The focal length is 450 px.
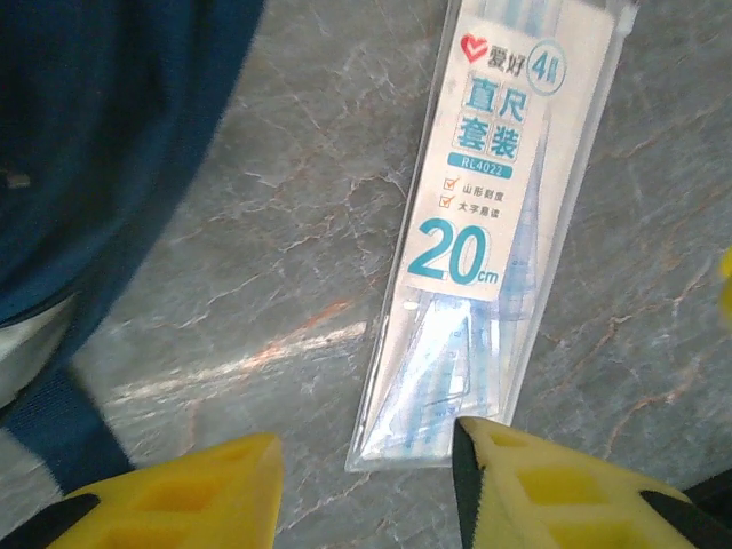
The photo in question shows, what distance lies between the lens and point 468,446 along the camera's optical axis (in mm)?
80

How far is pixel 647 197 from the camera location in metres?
0.23

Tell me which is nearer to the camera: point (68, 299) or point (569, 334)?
point (68, 299)

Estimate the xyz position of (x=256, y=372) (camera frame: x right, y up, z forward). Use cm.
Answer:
(-4.3, -4.0, 18.5)

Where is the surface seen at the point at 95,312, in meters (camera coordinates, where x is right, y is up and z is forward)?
(-0.093, -0.013, 0.156)

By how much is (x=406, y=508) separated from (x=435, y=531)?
0.089 ft

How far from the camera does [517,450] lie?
0.08m

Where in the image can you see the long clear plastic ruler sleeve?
(482,229)

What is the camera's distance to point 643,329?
25.5cm

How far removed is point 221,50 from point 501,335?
171mm

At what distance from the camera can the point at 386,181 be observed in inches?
7.16

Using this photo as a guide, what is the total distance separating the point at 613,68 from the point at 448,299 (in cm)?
13.0

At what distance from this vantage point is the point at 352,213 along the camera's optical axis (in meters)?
0.18

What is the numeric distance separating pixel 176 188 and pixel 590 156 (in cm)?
18.4

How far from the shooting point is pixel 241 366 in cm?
18.2

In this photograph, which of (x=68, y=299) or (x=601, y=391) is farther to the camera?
(x=601, y=391)

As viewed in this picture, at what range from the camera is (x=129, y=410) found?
0.17 meters

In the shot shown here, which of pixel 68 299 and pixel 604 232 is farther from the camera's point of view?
pixel 604 232
